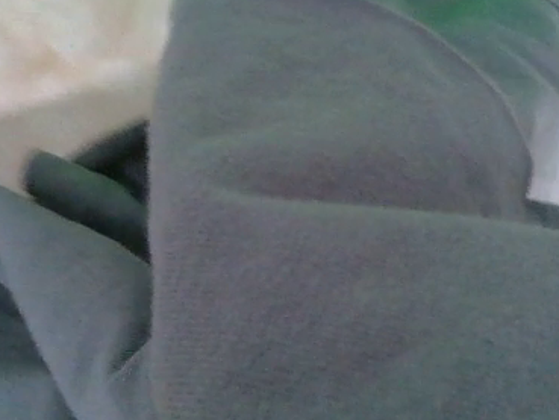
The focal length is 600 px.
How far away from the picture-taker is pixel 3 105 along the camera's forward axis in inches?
10.87

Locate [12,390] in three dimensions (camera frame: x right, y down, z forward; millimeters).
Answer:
(-114, 77, 255)

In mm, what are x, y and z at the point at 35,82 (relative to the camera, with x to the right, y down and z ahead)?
(-112, -59, 275)

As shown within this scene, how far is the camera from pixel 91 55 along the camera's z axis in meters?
0.273

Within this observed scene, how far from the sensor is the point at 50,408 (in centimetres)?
25.1

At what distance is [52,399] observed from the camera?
25.1 cm

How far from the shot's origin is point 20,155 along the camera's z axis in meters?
0.274

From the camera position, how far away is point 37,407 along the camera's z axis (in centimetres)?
25.3

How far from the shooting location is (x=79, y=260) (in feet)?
0.740

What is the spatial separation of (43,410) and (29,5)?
18.2cm

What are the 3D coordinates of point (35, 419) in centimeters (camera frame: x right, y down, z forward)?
(-10.3, 8.9, 25.2)

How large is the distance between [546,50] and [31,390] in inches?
9.82

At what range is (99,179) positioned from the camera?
26.0cm

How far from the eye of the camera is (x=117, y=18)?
0.272 meters

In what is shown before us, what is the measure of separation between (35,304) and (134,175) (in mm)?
71
